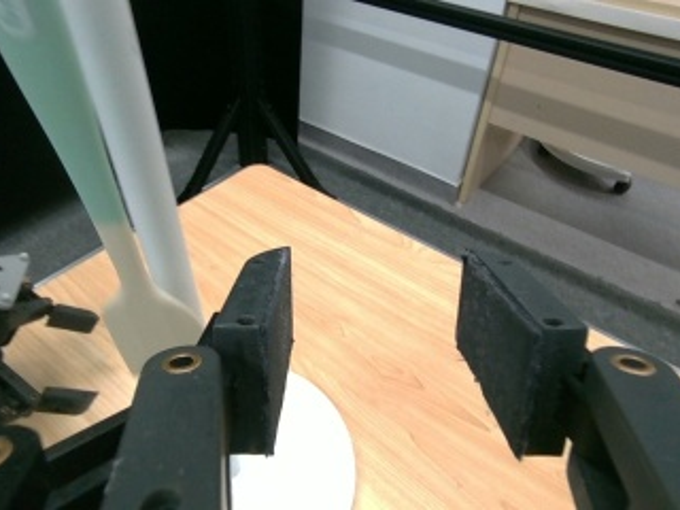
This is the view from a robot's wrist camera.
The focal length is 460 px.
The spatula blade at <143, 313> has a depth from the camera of 7.6 in.
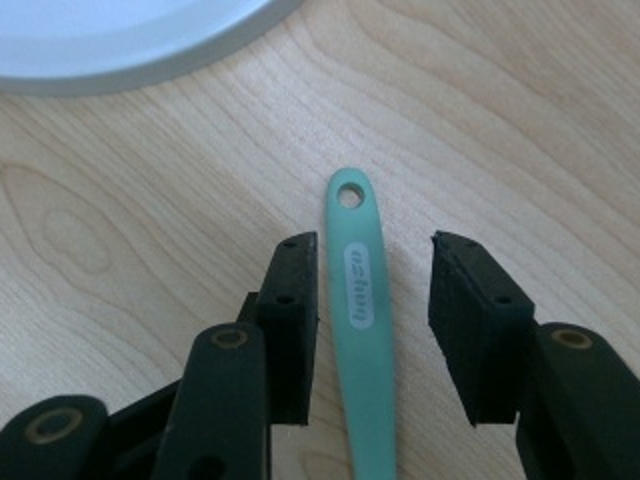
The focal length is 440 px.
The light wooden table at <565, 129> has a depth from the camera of 5.3 in.
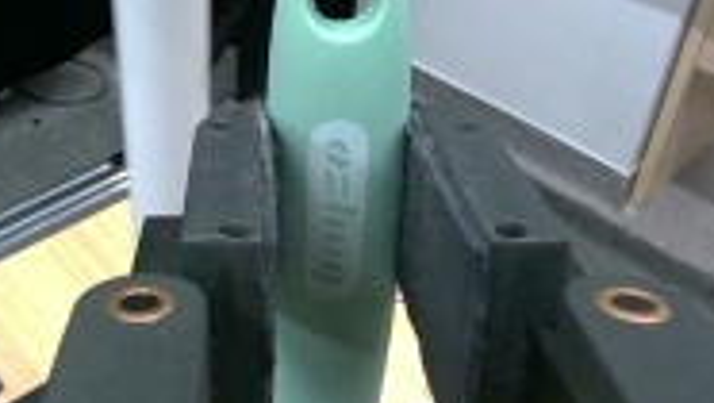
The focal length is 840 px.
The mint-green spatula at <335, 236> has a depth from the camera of 4.4 in.
